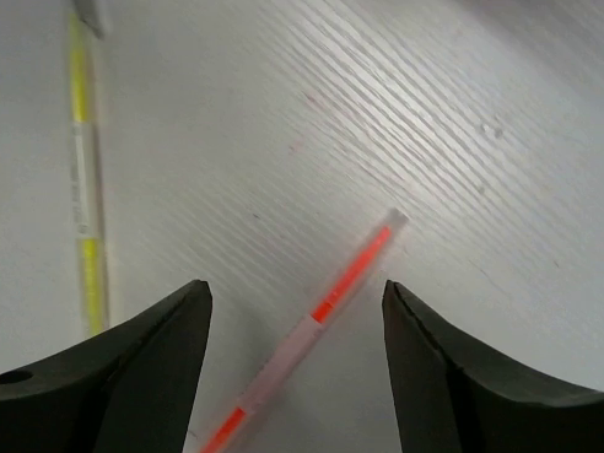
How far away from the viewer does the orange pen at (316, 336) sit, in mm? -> ~196 mm.
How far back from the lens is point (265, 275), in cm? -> ~19.9 cm.
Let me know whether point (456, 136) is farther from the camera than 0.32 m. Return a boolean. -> False
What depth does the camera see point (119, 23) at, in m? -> ~0.204 m.
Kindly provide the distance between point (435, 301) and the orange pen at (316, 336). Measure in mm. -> ~50 mm.
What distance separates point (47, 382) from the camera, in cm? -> ~7.2 cm.
